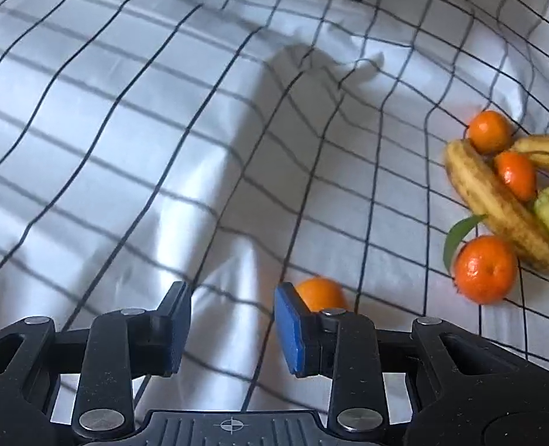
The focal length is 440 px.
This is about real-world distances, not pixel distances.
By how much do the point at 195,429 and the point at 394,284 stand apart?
8.74 inches

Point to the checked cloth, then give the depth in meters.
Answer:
[54,129], 0.228 meters

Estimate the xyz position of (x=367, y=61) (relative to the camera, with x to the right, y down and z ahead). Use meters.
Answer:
(0.085, -0.141, 0.364)

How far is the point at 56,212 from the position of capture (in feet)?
0.68

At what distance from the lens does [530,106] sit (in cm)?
39.1

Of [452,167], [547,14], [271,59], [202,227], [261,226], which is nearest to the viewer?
[202,227]

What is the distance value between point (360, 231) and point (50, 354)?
226 mm

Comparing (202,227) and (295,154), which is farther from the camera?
(295,154)

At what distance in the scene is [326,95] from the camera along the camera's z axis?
1.066 ft

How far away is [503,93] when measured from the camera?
38.6 cm

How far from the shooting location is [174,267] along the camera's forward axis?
0.21 metres

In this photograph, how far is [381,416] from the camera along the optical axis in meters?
0.07

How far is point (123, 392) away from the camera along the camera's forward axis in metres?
0.07

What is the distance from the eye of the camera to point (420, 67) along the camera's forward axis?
14.64 inches

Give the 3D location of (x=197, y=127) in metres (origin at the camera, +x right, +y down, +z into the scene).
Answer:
(-0.043, -0.054, 0.242)

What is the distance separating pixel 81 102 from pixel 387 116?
257 millimetres

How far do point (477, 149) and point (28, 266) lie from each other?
0.37 m

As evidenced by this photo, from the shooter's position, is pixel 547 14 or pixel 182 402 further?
pixel 547 14
